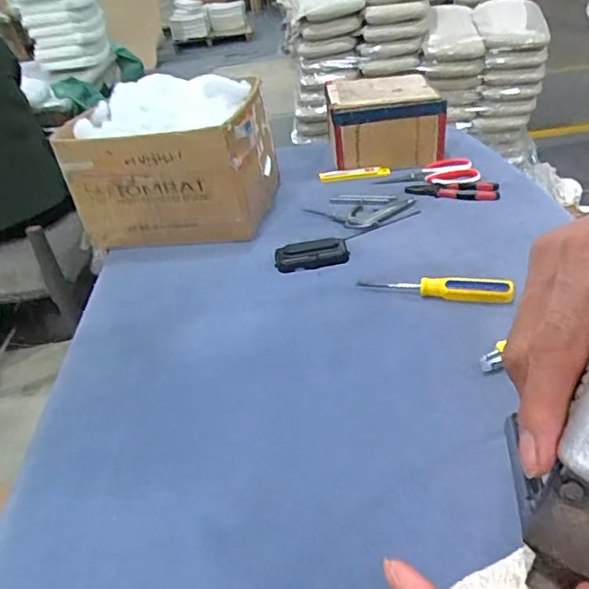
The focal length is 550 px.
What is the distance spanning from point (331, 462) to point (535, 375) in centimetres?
36.1

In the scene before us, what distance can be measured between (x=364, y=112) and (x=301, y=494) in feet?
2.455

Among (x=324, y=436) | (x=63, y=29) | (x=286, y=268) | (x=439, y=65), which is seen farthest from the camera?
(x=63, y=29)

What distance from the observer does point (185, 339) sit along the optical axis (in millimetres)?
719

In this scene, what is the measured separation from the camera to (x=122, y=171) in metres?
0.840

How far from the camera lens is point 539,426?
0.619ft

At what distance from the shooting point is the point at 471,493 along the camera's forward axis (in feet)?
1.591

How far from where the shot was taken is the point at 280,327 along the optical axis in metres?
0.723

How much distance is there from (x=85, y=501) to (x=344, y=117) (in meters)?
0.775

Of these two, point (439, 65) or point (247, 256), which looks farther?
point (439, 65)

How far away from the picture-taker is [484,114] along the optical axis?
1876 millimetres

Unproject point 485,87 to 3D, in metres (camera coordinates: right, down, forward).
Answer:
(0.645, -0.700, 1.849)

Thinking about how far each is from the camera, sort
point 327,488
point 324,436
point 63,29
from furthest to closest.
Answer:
point 63,29 → point 324,436 → point 327,488

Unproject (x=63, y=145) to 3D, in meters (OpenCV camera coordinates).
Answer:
(-0.354, -0.229, 0.839)

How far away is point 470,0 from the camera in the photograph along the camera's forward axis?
205.3cm

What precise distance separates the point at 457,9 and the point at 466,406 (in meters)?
1.915

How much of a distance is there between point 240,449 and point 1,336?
167.1cm

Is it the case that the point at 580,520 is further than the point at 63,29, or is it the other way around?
the point at 63,29

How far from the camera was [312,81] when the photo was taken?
6.290 feet

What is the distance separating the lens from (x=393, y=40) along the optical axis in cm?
179.1

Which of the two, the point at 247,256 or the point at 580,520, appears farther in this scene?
the point at 247,256

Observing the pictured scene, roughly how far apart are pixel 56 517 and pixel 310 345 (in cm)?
33.1

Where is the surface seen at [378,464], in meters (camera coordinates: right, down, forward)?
(0.079, 0.161, 0.519)
